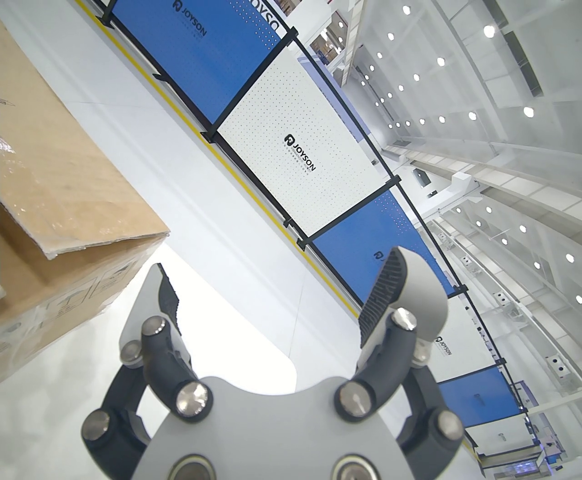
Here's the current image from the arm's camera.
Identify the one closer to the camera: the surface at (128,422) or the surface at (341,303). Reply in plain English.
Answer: The surface at (128,422) sits closer.
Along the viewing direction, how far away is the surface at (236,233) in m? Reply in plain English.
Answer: The depth is 1.7 m.
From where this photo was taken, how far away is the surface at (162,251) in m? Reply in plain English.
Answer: About 0.4 m.
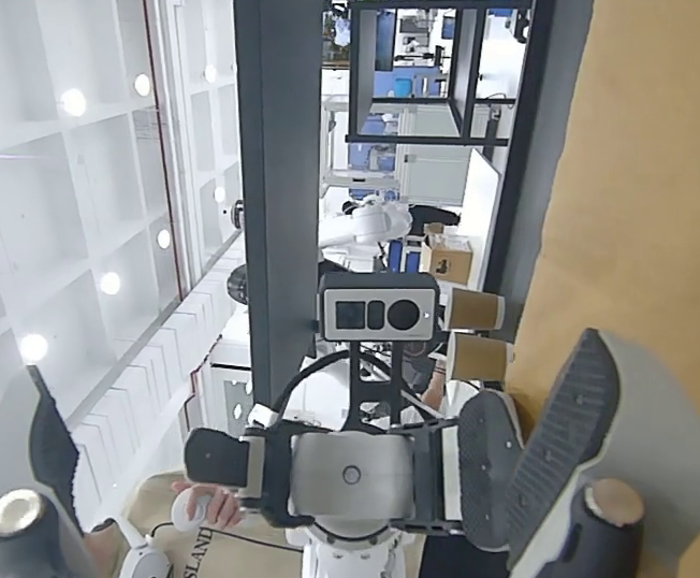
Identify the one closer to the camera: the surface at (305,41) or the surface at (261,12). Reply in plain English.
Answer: The surface at (261,12) sits closer.
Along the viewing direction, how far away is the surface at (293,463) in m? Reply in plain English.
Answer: The depth is 0.2 m.
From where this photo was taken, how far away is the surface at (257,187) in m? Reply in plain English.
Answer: About 0.5 m.
